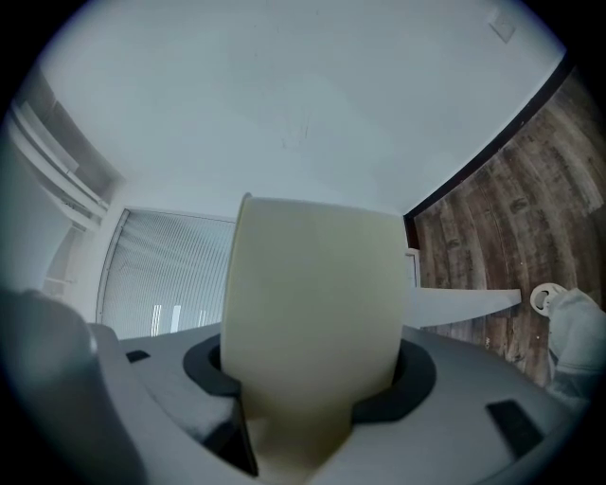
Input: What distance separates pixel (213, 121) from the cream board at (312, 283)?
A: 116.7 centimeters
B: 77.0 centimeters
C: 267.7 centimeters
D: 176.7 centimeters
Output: B
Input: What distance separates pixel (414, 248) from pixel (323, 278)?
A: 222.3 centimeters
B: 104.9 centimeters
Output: B
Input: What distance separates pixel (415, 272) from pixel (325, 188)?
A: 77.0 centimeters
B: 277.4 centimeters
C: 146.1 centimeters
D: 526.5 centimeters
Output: A
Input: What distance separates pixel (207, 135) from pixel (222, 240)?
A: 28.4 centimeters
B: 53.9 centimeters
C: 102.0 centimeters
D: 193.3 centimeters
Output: B
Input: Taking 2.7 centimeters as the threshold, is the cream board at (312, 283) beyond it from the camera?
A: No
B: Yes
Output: B
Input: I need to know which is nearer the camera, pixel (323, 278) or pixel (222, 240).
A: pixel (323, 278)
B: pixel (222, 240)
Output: A
